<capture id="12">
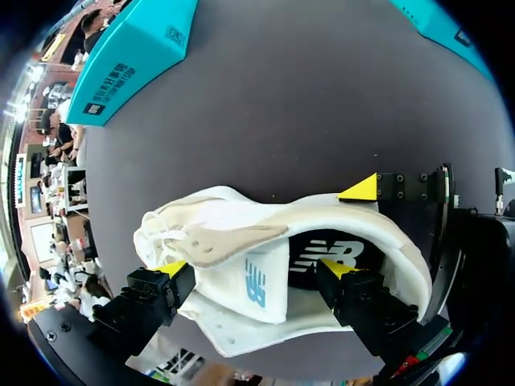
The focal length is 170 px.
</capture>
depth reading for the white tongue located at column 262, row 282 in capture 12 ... 0.084 meters.
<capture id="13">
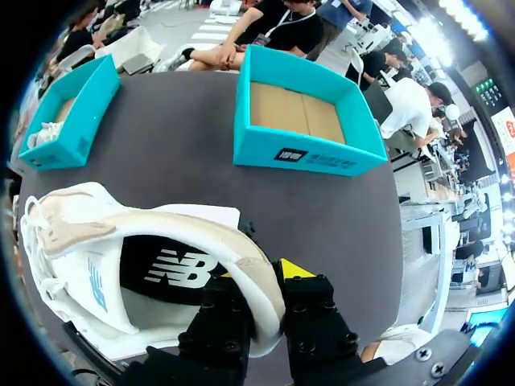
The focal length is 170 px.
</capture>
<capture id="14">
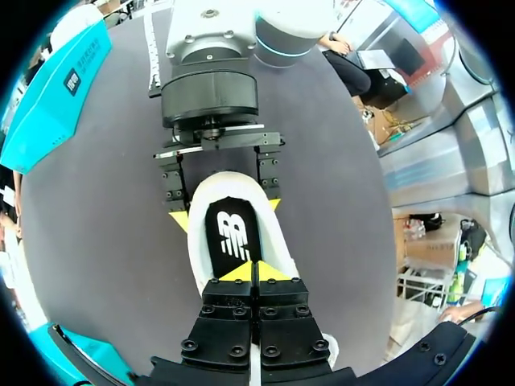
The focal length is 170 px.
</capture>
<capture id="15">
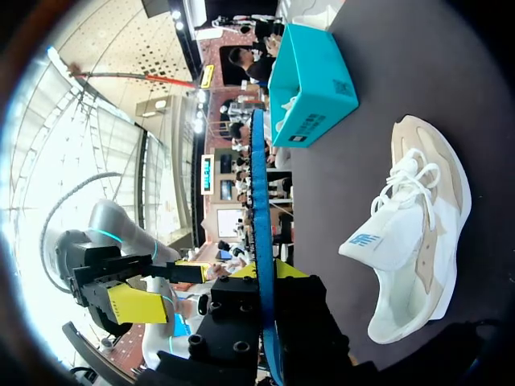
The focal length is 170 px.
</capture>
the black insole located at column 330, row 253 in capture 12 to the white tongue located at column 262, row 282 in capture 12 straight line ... 0.067 meters.
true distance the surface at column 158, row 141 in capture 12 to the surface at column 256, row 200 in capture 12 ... 0.182 meters.
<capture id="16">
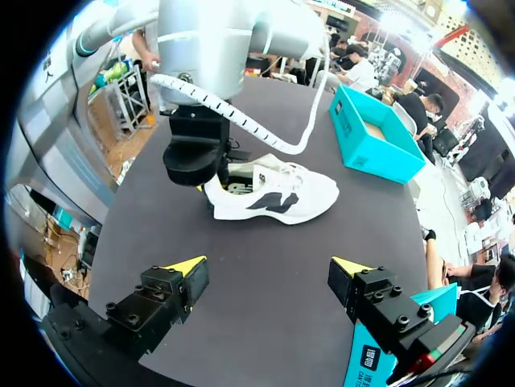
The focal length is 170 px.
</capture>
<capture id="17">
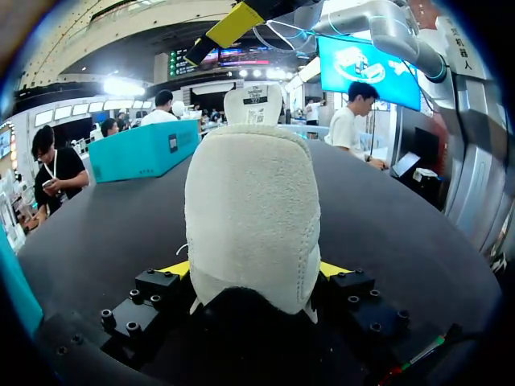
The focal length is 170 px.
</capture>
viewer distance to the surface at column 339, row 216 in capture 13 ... 0.433 meters.
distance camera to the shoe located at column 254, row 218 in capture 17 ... 0.065 meters.
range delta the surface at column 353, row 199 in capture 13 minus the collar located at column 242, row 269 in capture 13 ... 0.394 meters.
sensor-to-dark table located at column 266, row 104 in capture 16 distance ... 0.599 meters.
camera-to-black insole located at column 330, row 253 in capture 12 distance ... 0.121 meters.
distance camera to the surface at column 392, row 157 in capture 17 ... 1.363 meters.
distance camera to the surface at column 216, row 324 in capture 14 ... 0.057 meters.
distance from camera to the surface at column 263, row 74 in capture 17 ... 5.085 meters.
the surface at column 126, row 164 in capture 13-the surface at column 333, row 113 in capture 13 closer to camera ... The surface at column 126, row 164 in capture 13.
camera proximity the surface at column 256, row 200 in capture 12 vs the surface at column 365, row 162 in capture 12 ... The surface at column 365, row 162 in capture 12.
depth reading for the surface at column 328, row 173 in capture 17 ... 0.392 meters.
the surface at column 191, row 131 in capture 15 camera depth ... 5.894 meters.
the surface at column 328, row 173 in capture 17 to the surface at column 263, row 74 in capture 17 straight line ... 6.471 meters.
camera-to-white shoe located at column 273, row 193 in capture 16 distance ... 0.298 meters.
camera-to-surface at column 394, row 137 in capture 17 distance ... 1.310 meters.
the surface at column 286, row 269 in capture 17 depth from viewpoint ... 0.066 meters.
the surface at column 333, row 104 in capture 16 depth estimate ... 0.609 meters.
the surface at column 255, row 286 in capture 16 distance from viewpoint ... 0.291 meters.
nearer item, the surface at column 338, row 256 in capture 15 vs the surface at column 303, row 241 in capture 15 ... The surface at column 338, row 256 in capture 15.
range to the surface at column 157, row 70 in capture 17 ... 4.505 meters.
